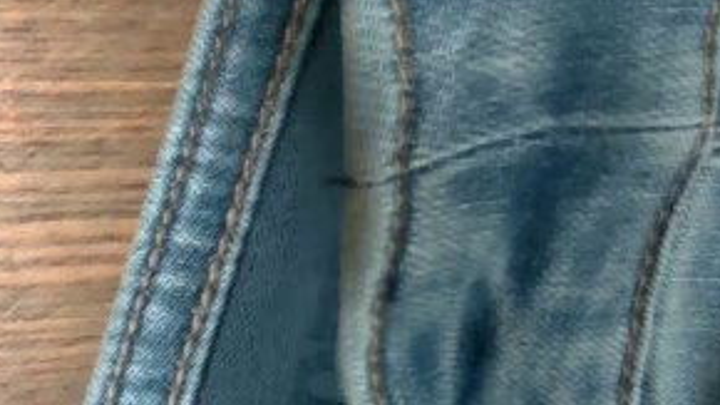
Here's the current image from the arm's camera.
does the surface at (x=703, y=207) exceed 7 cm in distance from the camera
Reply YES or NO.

YES

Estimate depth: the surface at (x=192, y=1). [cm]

Maybe 8.5 cm.

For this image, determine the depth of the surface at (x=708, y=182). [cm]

The camera is 9.8 cm from the surface at (x=708, y=182).

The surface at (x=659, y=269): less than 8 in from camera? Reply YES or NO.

YES

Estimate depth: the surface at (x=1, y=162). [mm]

Roughly 84 mm.

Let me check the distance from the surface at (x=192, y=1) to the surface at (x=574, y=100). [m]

0.044 m or so.

